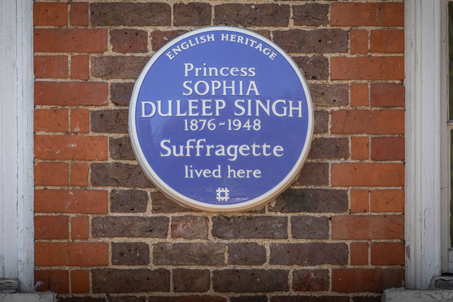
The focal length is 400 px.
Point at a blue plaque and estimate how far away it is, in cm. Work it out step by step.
Pixel: (221, 120)
Edges: (187, 33), (257, 207)
Span in pixels = sqrt((257 - 187)**2 + (207 - 33)**2) = 188 px
True span ~ 49.7 cm
Distance = focal length * true span / span in pixels = 400 * 49.7 / 188 = 105.7 cm
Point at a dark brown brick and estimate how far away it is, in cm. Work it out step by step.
Pixel: (130, 280)
Edges: (93, 280), (169, 280)
Span in pixels = 169 - 93 = 76 px
True span ~ 20.7 cm
Distance = focal length * true span / span in pixels = 400 * 20.7 / 76 = 108.9 cm
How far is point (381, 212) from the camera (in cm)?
109.8
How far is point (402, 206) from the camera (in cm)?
109.7
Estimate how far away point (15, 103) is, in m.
1.10
